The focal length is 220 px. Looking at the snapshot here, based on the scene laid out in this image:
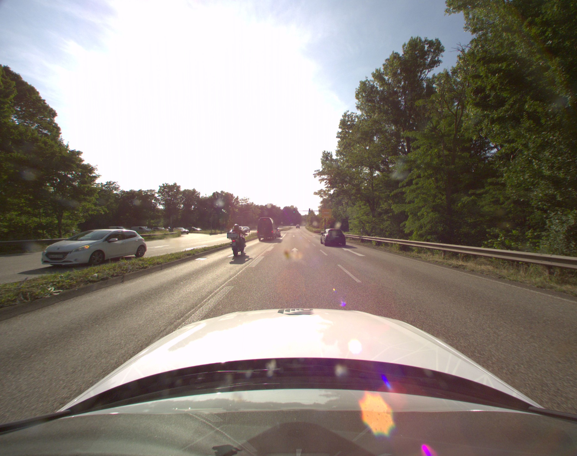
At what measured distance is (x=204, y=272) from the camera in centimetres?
763

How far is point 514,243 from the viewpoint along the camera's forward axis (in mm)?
9644

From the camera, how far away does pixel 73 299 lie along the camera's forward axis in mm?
4910

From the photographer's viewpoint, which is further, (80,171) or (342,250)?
(80,171)

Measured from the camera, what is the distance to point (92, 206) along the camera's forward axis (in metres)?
24.1

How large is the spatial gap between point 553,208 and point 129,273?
553 inches

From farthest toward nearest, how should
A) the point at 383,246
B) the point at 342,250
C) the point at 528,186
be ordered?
the point at 383,246
the point at 342,250
the point at 528,186

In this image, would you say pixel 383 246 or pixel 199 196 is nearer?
pixel 383 246

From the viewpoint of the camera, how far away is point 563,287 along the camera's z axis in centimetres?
507

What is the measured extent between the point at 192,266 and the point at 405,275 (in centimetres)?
796

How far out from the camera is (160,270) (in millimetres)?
8139

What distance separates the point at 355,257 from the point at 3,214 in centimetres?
3359

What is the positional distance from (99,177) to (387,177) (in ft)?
105

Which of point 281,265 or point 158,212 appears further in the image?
point 158,212

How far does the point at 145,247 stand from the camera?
11.7 meters

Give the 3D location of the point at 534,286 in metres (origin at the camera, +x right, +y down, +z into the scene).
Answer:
(5.93, 1.45, 5.29)

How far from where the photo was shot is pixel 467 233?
12.6 m

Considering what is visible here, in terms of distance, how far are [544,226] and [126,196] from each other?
8951 centimetres

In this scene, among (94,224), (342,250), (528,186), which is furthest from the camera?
(94,224)

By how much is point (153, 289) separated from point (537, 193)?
1180cm

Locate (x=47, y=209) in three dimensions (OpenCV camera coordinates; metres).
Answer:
(-20.59, -1.39, 18.10)

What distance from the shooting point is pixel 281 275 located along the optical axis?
693 centimetres

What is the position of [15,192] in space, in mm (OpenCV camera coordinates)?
(-22693, -2728, 17660)
